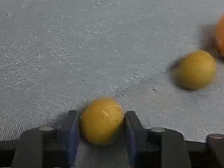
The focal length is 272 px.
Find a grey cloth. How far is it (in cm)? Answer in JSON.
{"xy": [2, 42], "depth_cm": 20.5}
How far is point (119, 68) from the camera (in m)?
0.19
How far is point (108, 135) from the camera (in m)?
0.14
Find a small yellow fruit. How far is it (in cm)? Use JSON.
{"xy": [101, 124], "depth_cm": 14.4}
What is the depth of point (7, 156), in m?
0.09
